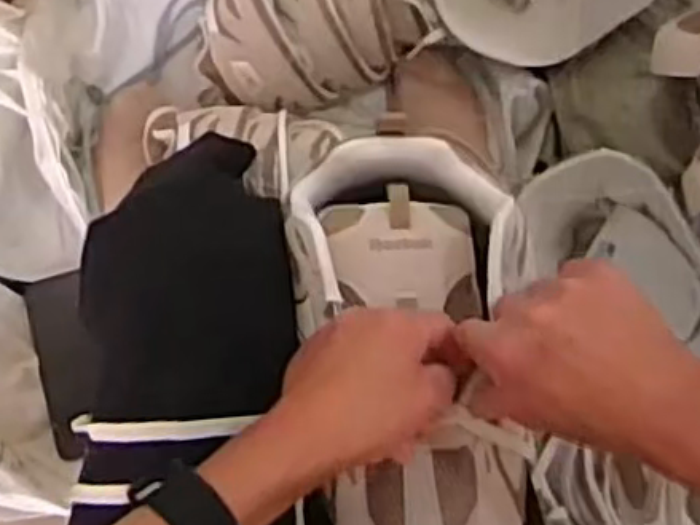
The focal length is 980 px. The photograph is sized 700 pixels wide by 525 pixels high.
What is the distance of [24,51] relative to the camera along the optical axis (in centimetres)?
87.7

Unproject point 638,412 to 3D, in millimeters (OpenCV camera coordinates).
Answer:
(119, 62, 418)

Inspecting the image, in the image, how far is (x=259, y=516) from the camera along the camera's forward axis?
1.293ft

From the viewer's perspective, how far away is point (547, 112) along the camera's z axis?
91.9 centimetres

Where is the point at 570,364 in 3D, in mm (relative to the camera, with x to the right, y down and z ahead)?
(93, 43, 427)

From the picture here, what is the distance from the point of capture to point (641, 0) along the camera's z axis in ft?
2.738

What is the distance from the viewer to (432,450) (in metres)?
0.494

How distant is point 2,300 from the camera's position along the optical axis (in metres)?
0.851

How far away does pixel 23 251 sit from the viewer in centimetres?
90.4

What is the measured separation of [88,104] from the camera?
0.914m

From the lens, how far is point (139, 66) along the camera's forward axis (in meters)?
0.956

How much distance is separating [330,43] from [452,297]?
1.350 feet

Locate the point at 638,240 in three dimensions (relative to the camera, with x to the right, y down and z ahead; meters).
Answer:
(0.227, -0.019, 0.790)
